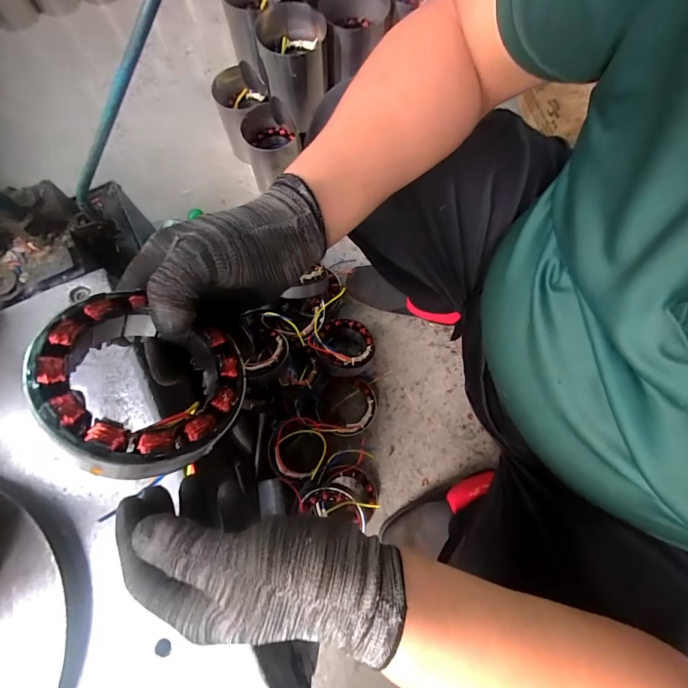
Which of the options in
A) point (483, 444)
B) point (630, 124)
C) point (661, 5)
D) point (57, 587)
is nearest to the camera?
point (661, 5)

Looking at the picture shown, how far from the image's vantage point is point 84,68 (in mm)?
1110

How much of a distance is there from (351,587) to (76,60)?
149.2 centimetres

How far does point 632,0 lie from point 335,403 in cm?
69.1

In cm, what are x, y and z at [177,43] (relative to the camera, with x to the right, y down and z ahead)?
(-45.3, -81.6, 106.1)

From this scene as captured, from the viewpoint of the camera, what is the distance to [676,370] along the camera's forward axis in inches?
9.49

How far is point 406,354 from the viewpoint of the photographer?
836mm

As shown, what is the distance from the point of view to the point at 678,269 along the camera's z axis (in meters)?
0.216

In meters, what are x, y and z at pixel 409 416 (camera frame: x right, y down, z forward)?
(0.133, 0.148, 0.798)

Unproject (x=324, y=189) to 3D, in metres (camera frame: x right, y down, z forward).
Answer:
(-0.014, -0.114, 0.287)

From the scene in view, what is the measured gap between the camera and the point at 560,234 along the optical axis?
30.7 centimetres

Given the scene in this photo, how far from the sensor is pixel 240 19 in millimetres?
721

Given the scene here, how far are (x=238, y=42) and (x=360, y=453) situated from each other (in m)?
0.856

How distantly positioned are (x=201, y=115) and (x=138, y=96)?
15.5 centimetres

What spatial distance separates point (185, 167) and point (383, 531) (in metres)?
0.931

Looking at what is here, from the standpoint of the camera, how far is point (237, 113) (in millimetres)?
821

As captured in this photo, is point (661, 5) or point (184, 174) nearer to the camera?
point (661, 5)

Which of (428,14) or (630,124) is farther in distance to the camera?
(428,14)

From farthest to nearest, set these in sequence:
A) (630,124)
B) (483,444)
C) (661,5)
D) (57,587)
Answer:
(483,444) > (57,587) > (630,124) > (661,5)

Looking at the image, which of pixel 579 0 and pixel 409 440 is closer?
pixel 579 0

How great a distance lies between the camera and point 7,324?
0.374 meters

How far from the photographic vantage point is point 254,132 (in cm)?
86.3

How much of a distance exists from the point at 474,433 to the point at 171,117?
1048mm
